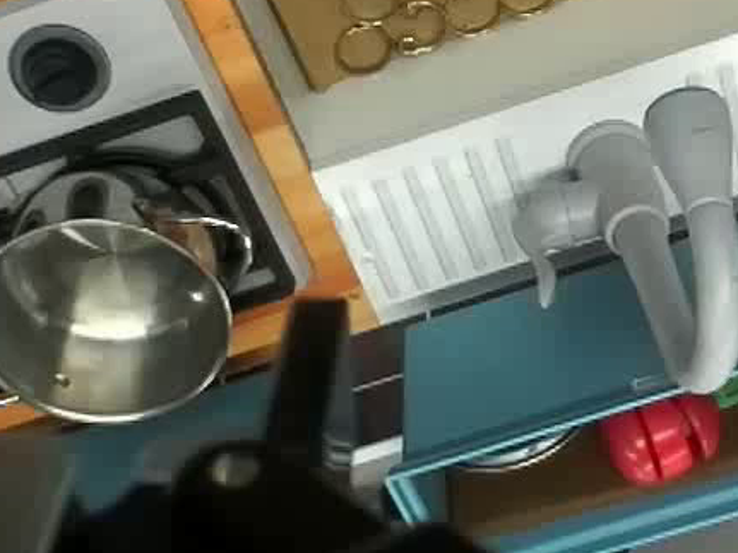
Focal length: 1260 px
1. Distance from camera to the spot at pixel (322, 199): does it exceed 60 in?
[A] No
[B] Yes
[A] No
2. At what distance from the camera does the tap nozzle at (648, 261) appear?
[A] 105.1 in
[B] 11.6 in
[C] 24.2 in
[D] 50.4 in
[C] 24.2 in
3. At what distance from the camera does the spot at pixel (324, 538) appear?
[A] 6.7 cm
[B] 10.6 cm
[B] 10.6 cm
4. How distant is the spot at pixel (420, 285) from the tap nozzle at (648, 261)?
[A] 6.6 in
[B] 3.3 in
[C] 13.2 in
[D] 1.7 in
[A] 6.6 in
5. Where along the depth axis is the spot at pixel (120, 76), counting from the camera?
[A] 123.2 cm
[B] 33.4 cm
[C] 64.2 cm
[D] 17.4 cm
[C] 64.2 cm
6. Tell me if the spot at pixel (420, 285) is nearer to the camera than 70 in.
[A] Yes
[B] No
[A] Yes
